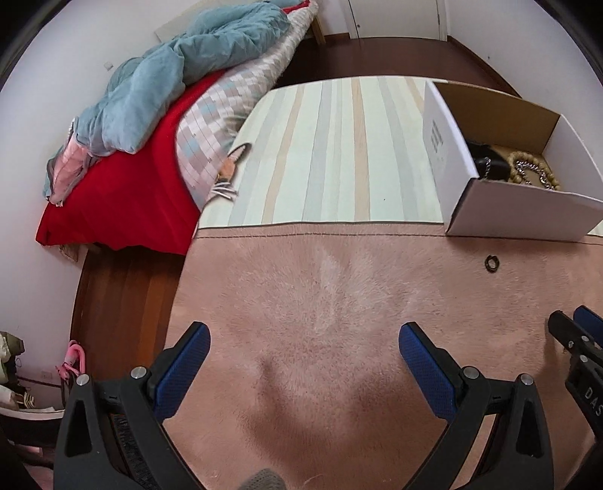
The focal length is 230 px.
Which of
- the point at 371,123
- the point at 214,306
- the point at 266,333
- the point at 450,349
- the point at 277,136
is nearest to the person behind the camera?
the point at 450,349

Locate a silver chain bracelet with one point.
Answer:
[534, 167]

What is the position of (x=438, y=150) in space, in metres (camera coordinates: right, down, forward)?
(0.108, -0.084, 0.149)

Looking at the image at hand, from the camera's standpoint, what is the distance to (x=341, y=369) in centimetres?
14.4

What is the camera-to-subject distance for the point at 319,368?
14.9 centimetres

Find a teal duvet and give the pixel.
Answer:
(177, 72)

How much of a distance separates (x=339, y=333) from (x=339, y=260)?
0.055 metres

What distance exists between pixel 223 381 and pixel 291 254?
0.122 m

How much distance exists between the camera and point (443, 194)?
153 millimetres

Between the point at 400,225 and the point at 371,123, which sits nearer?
the point at 400,225

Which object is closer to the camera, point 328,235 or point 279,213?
point 328,235

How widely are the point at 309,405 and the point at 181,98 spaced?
19.26 inches

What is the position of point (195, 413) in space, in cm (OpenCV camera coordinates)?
(-9.7, 14.2, 15.5)

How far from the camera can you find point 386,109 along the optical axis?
0.228m

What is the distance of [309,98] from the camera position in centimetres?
27.8

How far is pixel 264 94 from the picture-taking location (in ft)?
1.357

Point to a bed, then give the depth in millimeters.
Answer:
(124,181), 348 millimeters

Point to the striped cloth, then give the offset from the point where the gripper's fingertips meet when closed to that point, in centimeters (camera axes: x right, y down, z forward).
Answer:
[339,151], offset (3.8, -14.2, 8.9)

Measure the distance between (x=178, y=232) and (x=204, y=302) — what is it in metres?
0.312

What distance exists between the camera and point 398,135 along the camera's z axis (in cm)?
20.8

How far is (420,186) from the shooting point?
0.587ft
